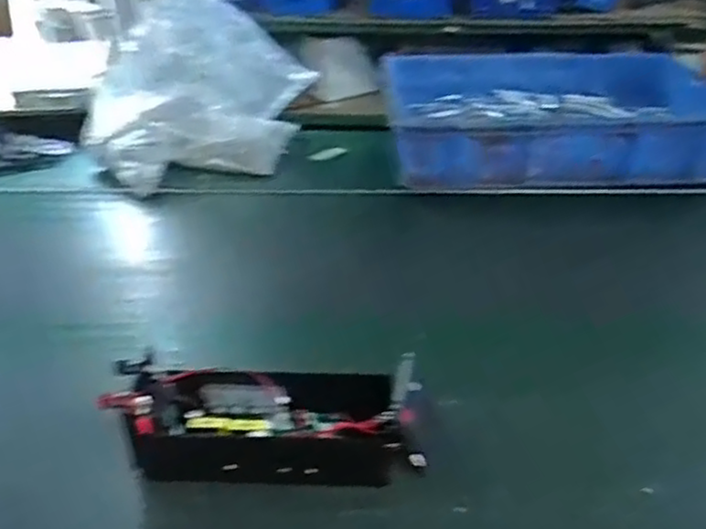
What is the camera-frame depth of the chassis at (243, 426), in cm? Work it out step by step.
Opposite edges: (99, 408), (416, 410)
Real size parallel to the image plane ≈ 32.5 cm
Size in pixels = √((416 - 99)² + (410 - 408)²) = 317 px
Focal length ≈ 690 px
Depth = focal length · real size / size in pixels = 690 · 32.5 / 317 = 70.7 cm
